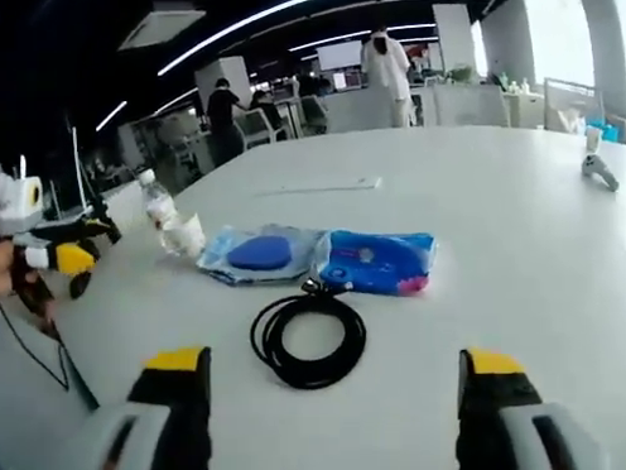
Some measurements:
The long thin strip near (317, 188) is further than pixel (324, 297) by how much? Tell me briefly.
Around 30.5 cm, I think.
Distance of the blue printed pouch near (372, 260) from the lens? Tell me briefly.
It's about 31.9 cm away.
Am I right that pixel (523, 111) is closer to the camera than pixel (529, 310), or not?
no
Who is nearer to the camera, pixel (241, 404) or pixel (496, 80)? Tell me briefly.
Going with pixel (241, 404).
